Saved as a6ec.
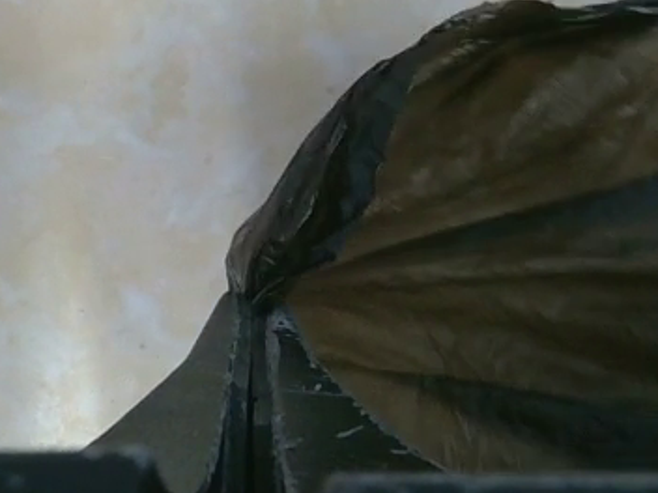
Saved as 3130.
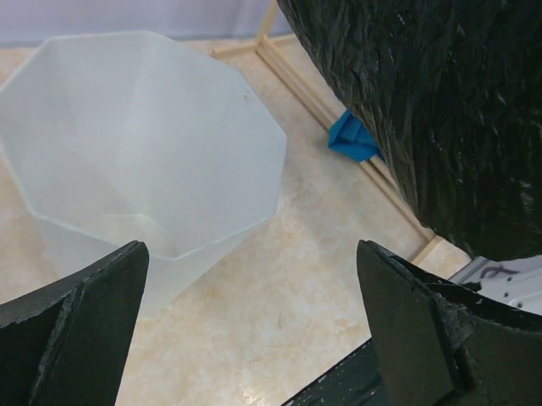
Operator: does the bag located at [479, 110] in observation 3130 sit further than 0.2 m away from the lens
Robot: no
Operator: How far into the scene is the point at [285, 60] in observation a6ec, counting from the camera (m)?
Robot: Close to 0.343 m.
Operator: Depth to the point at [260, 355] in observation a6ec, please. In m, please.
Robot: About 0.111 m from the camera.
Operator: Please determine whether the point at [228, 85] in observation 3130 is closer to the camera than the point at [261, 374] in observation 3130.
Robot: yes
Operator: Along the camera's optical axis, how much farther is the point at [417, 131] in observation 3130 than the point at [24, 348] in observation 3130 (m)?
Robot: 0.051 m farther.
